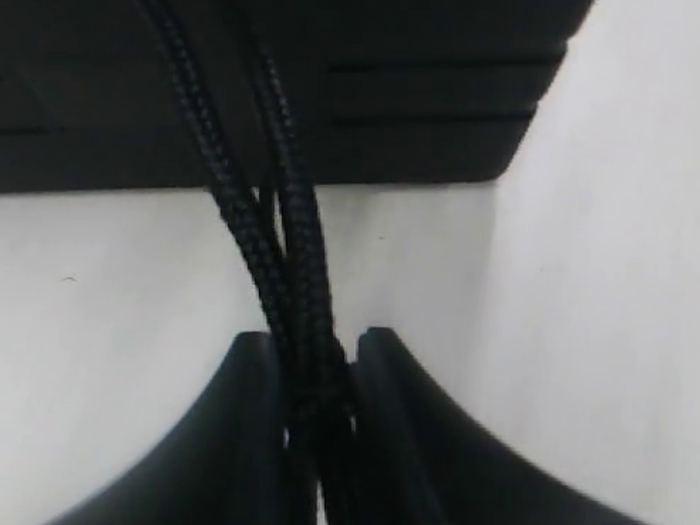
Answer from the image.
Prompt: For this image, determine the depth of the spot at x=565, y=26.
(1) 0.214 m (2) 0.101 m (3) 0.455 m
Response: (1) 0.214 m

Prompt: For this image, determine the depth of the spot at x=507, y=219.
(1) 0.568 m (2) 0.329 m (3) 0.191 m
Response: (2) 0.329 m

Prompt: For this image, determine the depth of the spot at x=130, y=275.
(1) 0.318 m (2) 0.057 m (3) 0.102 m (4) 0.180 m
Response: (1) 0.318 m

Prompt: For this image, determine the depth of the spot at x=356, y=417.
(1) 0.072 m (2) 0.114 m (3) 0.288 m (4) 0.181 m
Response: (2) 0.114 m

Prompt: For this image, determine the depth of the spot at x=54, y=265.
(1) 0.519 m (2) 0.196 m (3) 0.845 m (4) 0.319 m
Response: (4) 0.319 m

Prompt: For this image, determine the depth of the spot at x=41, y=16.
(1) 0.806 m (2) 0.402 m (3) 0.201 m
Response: (3) 0.201 m

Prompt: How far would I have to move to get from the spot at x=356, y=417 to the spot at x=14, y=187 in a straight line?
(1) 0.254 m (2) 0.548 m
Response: (1) 0.254 m

